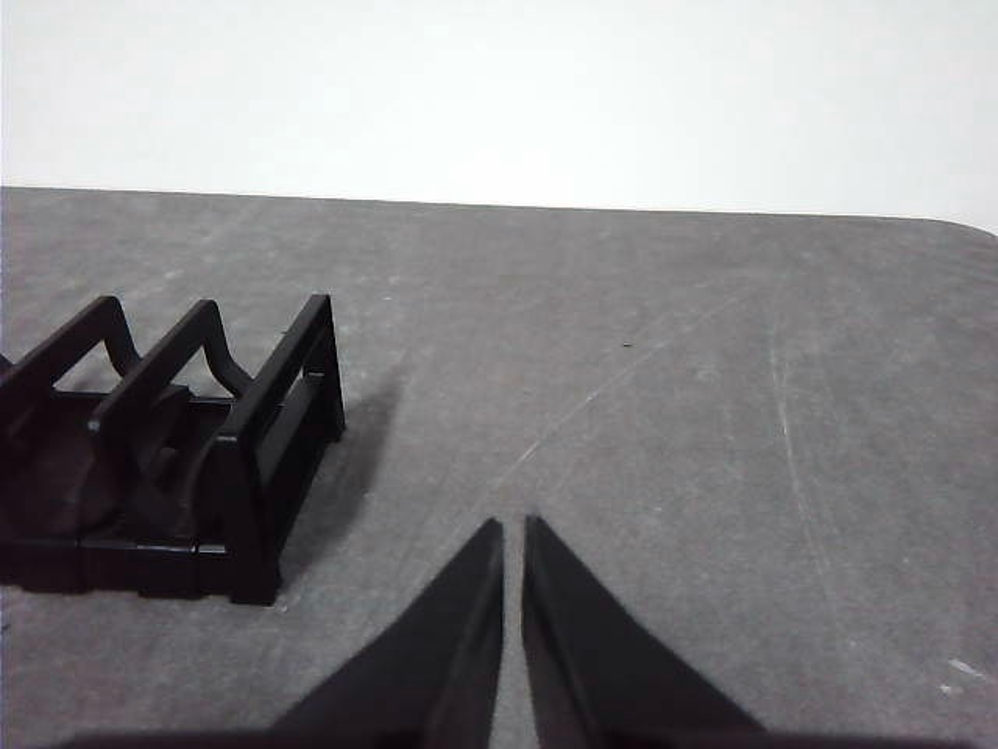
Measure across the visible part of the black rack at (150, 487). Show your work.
Physical size ≈ 10.8 cm
Edge pixels: (172, 330), (172, 596)
Size in pixels = 596 - 330 = 266 px
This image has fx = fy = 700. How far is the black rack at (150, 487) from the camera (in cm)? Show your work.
Depth = focal length * physical size / size in pixels = 700 * 10.8 / 266 = 28.4 cm
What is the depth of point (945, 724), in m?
0.236
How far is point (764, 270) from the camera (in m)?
0.588
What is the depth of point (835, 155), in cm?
69.3
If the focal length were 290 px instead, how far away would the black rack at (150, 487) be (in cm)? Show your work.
Depth = focal length * physical size / size in pixels = 290 * 10.8 / 266 = 11.8 cm
